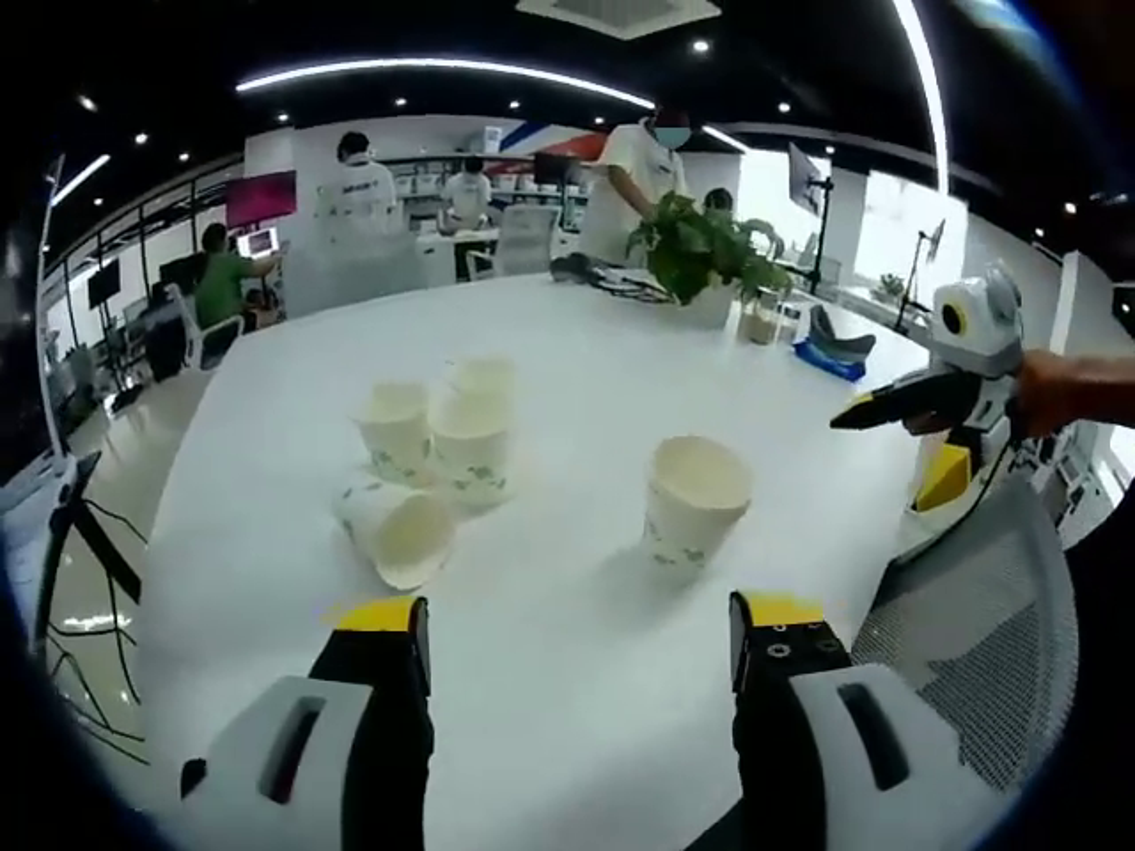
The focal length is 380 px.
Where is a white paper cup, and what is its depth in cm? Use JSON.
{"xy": [470, 421], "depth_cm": 28.6}
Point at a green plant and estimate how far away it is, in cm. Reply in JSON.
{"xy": [696, 249], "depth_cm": 68.3}
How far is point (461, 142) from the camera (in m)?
4.073
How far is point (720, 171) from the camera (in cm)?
447.1
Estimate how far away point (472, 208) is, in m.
3.404
